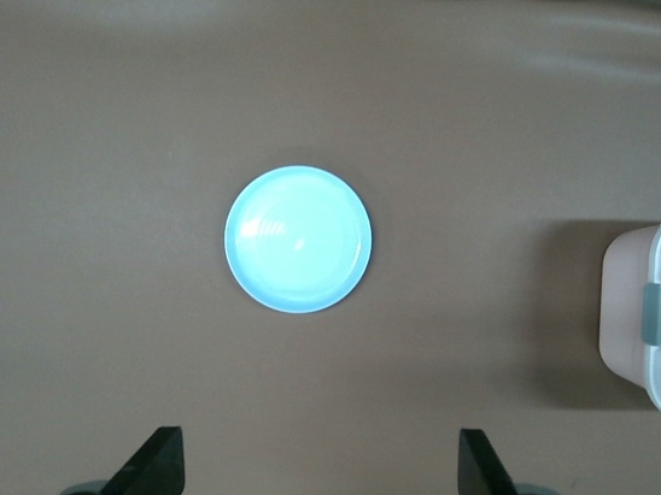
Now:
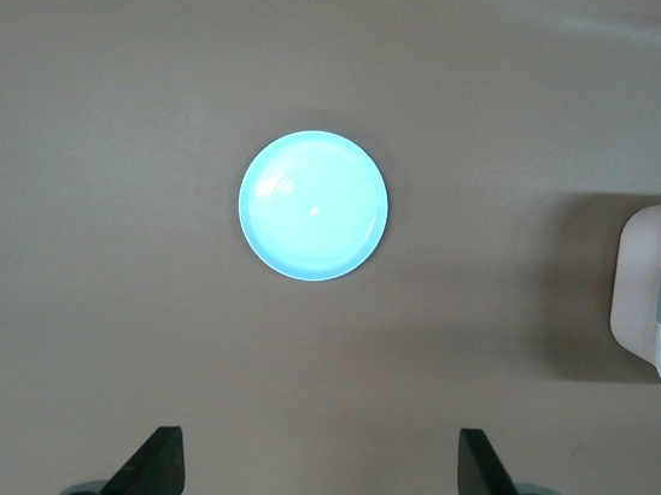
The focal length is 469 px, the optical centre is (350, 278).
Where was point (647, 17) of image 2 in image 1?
[610, 55]
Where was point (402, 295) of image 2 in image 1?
[389, 326]
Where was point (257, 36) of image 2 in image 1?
[242, 79]
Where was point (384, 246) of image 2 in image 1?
[369, 276]
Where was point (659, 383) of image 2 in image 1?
[652, 408]
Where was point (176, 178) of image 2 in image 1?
[163, 215]
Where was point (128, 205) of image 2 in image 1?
[115, 242]
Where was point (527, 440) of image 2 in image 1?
[523, 472]
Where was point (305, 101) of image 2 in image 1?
[289, 139]
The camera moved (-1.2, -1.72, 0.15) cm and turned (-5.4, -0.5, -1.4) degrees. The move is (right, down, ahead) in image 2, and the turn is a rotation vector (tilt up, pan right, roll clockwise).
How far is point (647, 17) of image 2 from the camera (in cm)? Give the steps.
In image 1: (610, 55)
Lens distortion: small
Without the rotation = (610, 55) rotated by (5.4, 0.5, 1.4) degrees = (635, 4)
Shift in y = 4 - 17 = -13 px
Pixels from centre = 4 - 278 = -274 px
Depth = (focal length × move down - pixels from centre × move ahead) / shift = (469 × (-1.72) - (-274) × 0.15) / (-13) = (-806.68 - (-41.1)) / (-13) = -765.58 / (-13) = 58.9 cm
